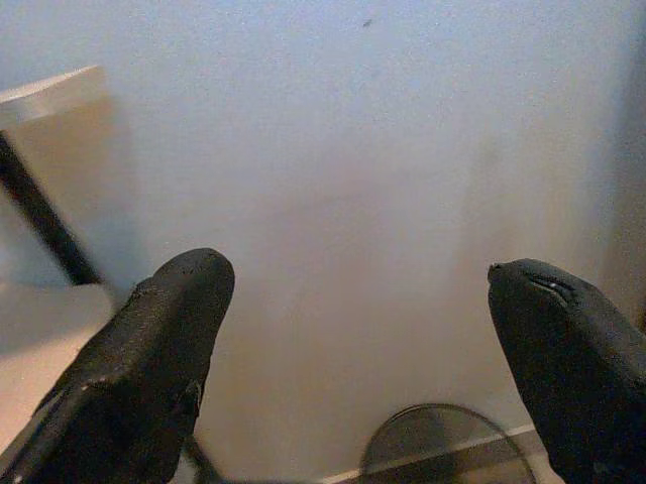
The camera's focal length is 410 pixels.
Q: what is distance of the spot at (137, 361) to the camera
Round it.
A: Roughly 6cm
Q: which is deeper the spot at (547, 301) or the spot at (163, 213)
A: The spot at (163, 213)
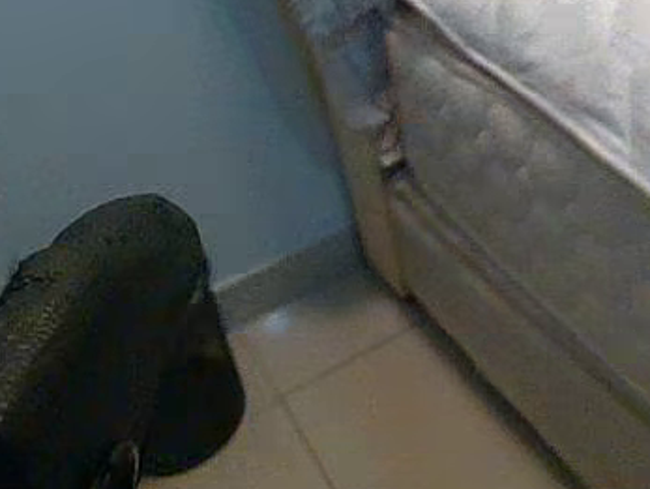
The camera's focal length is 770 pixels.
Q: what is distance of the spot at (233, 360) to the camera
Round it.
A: Roughly 108cm
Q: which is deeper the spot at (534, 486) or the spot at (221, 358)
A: The spot at (221, 358)
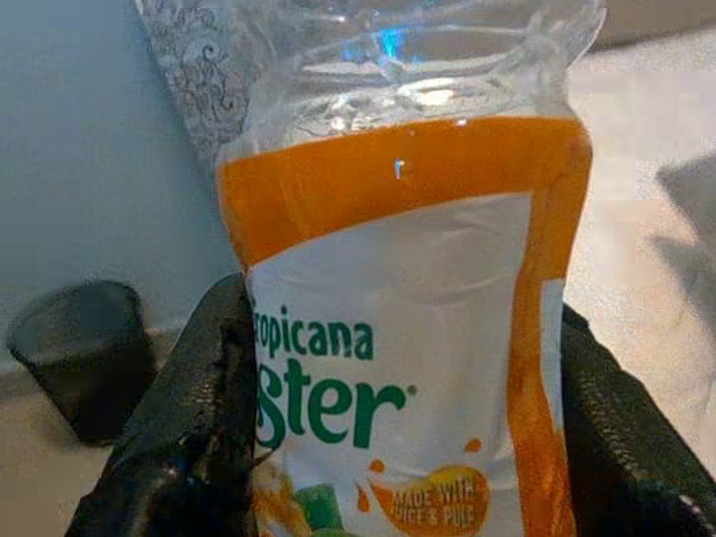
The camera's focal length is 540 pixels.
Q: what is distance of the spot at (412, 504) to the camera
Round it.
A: Roughly 6cm
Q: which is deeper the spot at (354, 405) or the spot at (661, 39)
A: The spot at (661, 39)
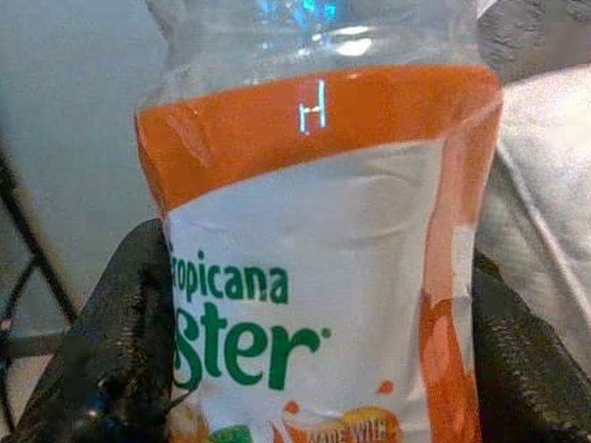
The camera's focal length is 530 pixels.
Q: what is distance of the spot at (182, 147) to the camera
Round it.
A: Roughly 6cm
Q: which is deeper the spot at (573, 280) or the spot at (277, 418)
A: The spot at (573, 280)
